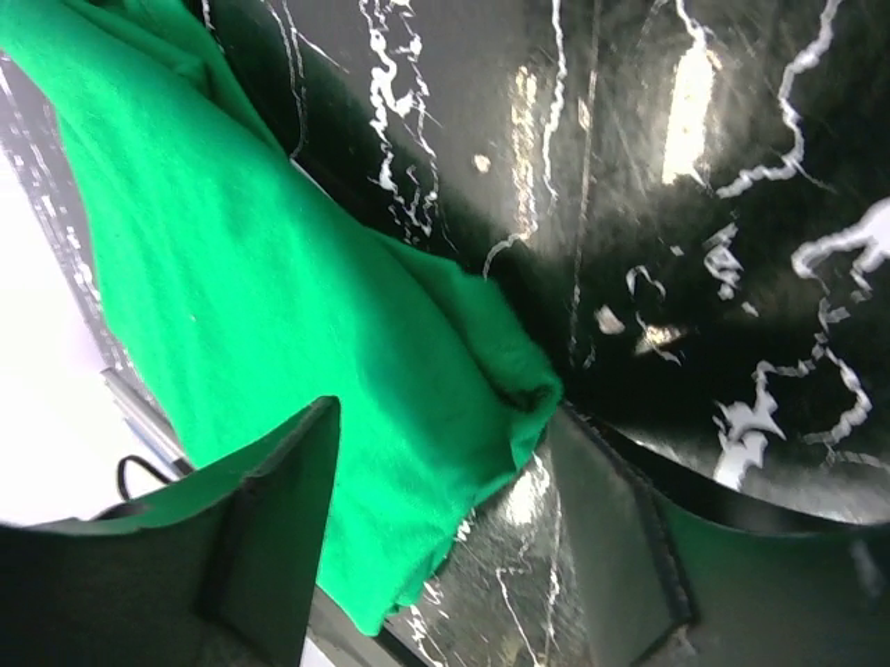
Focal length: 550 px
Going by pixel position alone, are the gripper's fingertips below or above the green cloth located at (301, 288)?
The gripper's fingertips appear below the green cloth located at (301, 288) in the picture.
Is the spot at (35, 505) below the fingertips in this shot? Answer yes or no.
Yes.
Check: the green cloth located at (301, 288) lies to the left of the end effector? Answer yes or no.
yes
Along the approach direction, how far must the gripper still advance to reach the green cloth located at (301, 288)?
It's 37 millimeters.
